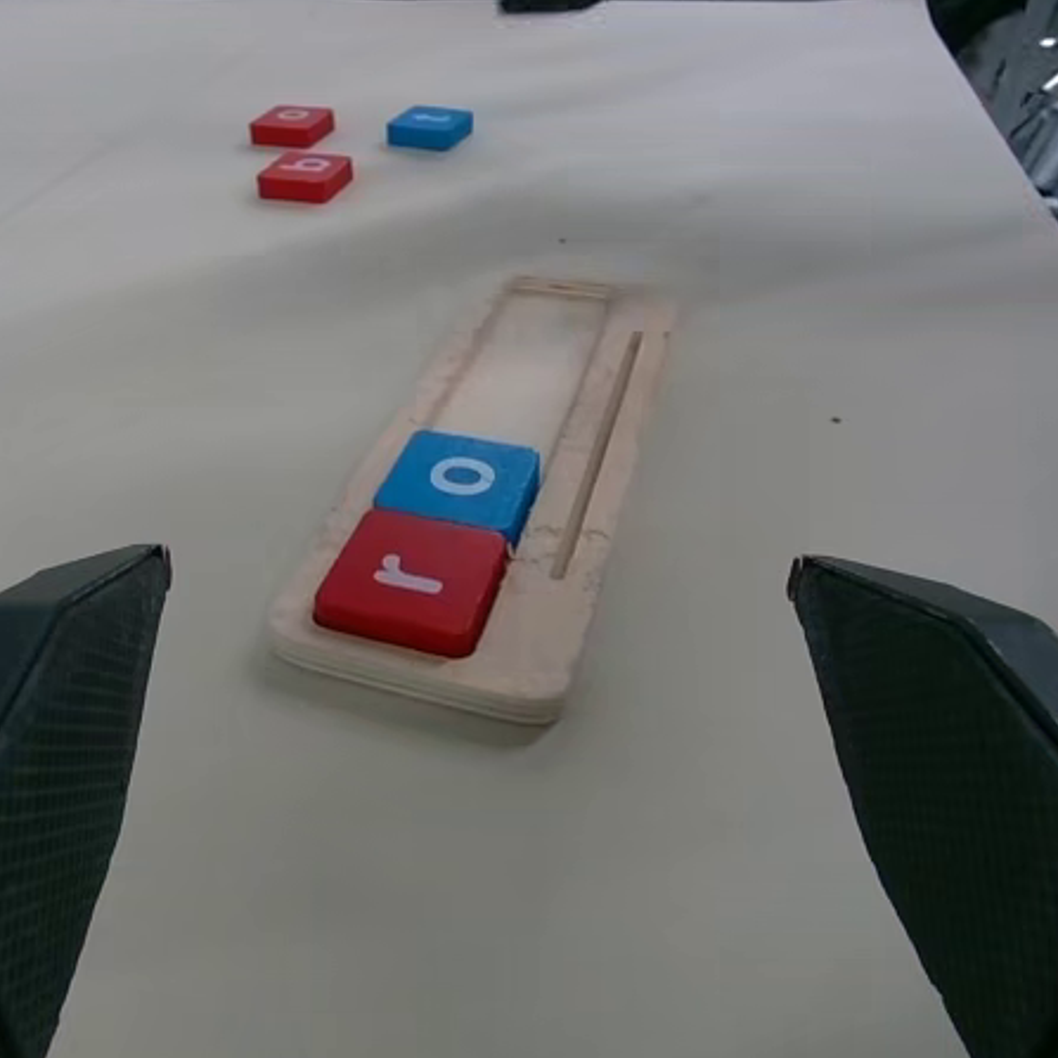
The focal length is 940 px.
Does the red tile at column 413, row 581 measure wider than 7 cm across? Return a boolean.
false
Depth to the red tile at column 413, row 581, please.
170 mm
